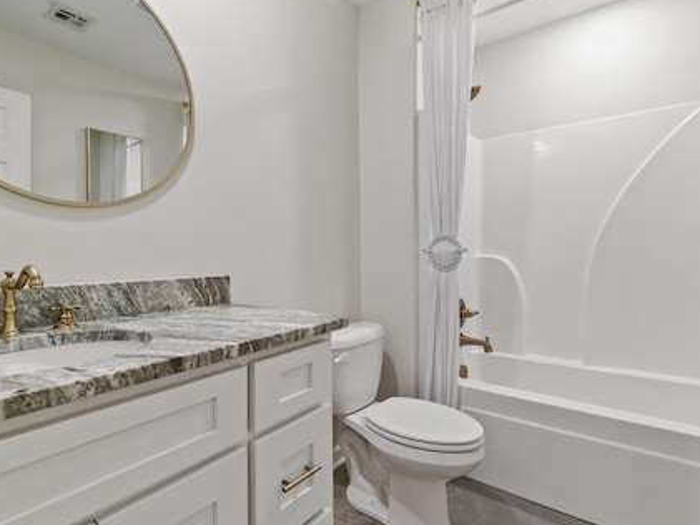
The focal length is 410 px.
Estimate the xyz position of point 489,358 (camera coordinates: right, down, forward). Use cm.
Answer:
(87, 60, 260)

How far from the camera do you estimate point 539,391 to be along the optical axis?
8.01 feet

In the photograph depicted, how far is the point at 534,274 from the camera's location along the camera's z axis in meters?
2.55

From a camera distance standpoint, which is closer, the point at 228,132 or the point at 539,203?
the point at 228,132

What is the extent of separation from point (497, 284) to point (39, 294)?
2.40 metres

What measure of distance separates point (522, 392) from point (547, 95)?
1.79 metres

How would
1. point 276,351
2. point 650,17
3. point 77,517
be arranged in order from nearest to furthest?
point 77,517, point 276,351, point 650,17

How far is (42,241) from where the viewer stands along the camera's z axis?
1.02 m

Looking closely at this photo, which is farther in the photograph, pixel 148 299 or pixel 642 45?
pixel 642 45

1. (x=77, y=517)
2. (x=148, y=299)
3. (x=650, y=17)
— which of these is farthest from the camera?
(x=650, y=17)

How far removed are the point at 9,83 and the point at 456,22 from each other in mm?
1794

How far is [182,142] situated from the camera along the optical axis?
4.38 feet

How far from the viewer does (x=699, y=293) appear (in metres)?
2.09

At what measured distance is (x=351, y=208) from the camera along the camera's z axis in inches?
86.0

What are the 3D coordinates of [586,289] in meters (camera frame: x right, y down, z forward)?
(1.34, 0.15, 2.38)

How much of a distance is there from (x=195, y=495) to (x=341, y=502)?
1.28 meters

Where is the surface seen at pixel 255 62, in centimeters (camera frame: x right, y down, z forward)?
(-38, -80, 160)

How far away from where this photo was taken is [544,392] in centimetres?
243

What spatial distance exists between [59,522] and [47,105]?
3.25ft

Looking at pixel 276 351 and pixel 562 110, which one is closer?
pixel 276 351

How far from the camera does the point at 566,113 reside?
2468 millimetres

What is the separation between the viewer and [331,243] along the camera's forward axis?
2.04 m

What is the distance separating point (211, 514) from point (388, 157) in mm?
1771
